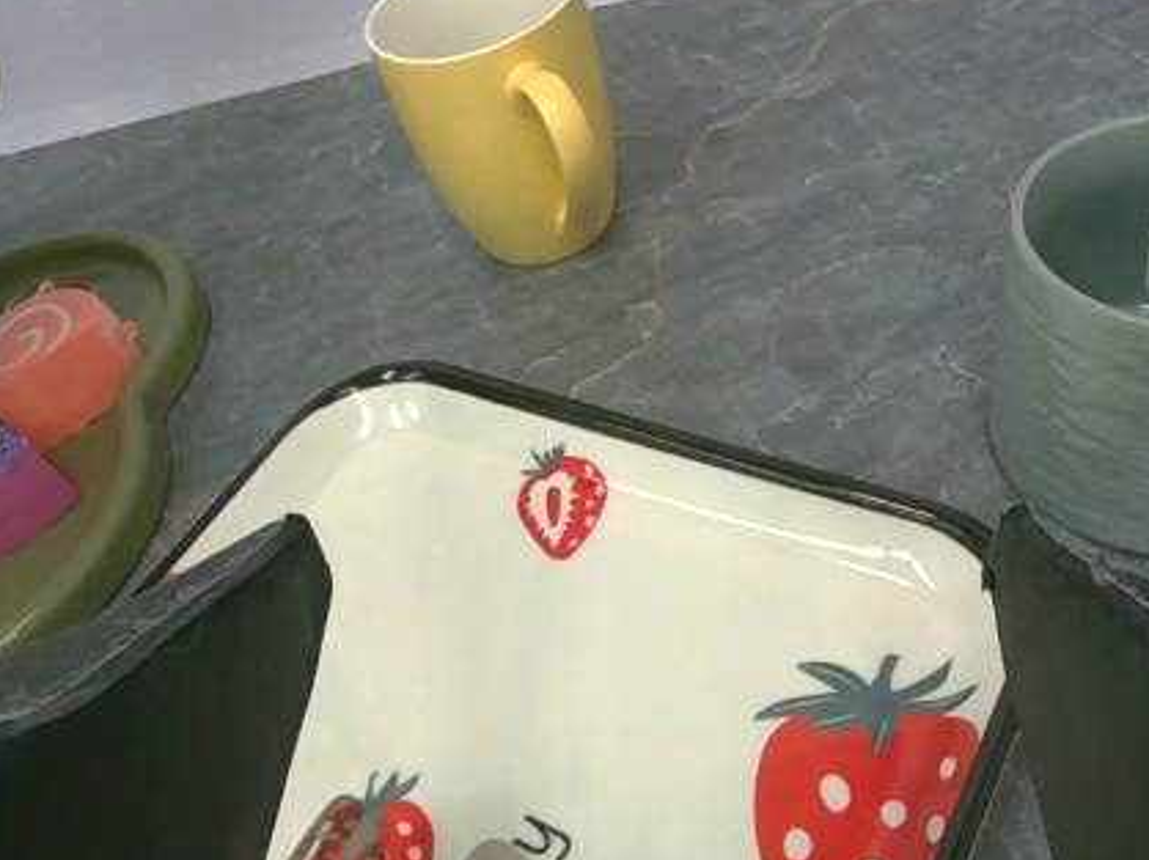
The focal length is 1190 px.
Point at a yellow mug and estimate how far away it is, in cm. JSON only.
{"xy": [540, 111], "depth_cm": 39.1}
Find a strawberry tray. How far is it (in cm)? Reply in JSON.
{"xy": [661, 674], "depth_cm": 33.5}
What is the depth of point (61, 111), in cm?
65.5
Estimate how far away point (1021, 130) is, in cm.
47.4
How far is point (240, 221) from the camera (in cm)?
54.8
